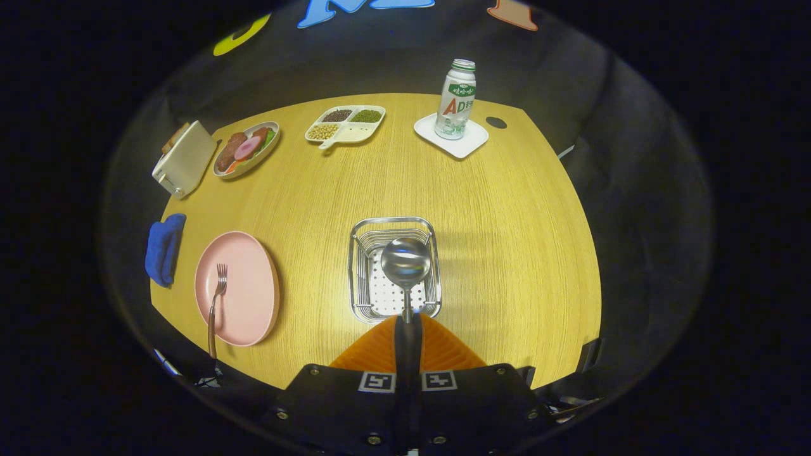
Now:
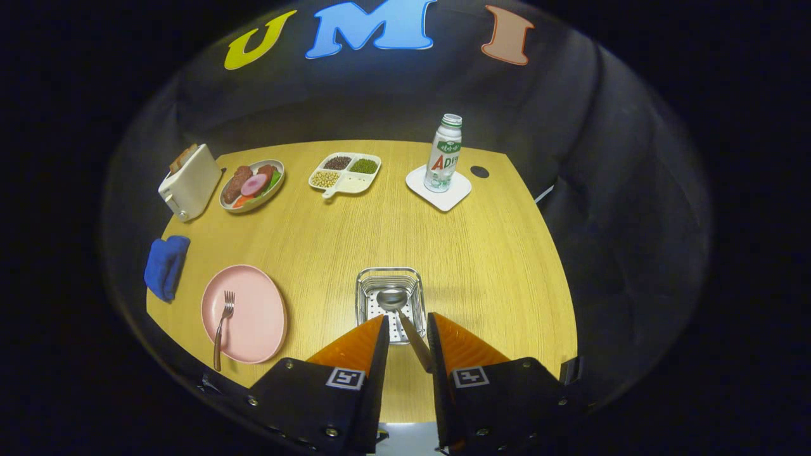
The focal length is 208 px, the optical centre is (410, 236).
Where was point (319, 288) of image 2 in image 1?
[314, 249]
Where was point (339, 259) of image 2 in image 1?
[337, 215]
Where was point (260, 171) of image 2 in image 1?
[254, 134]
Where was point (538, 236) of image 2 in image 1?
[563, 193]
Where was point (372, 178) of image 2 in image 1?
[375, 127]
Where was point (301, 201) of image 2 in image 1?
[297, 156]
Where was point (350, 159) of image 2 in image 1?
[350, 111]
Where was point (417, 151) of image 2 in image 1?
[425, 101]
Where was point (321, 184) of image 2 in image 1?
[319, 137]
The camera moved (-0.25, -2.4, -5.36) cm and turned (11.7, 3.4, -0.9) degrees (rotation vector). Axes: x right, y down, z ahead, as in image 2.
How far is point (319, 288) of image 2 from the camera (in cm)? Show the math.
Match in image 1: (314, 249)
Lens distortion: too large to triangulate
Depth by eye ≈ 31.0 cm
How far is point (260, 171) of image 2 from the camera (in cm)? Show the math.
Match in image 1: (254, 134)
Lens distortion: too large to triangulate
Depth by eye ≈ 45.4 cm
